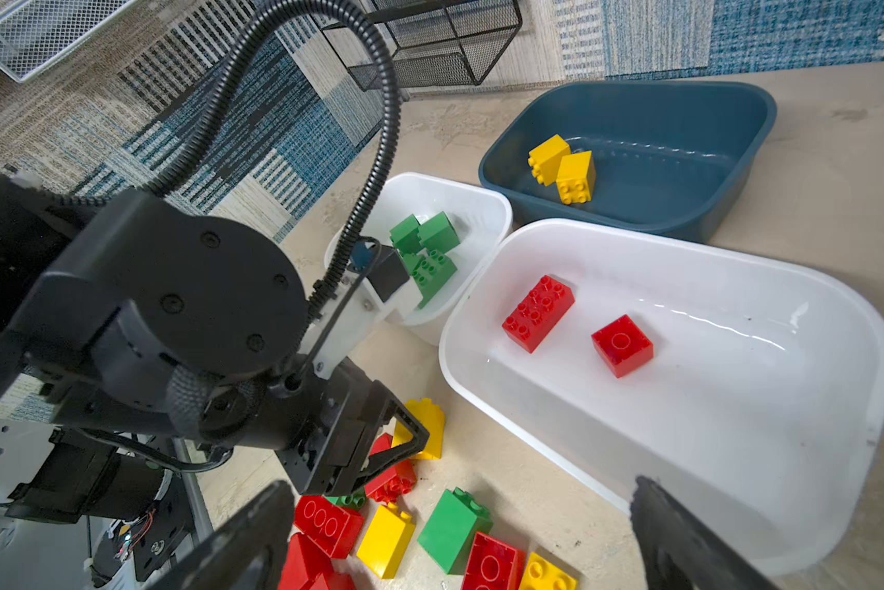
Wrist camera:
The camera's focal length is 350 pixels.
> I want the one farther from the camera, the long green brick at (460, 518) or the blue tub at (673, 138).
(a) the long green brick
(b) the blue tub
(b)
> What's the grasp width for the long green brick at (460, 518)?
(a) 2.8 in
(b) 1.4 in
(b)
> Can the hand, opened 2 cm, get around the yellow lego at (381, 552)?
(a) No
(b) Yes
(a)
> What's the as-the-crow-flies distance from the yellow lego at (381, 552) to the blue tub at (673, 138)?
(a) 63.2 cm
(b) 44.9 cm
(b)
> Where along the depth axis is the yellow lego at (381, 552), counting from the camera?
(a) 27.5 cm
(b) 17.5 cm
(a)
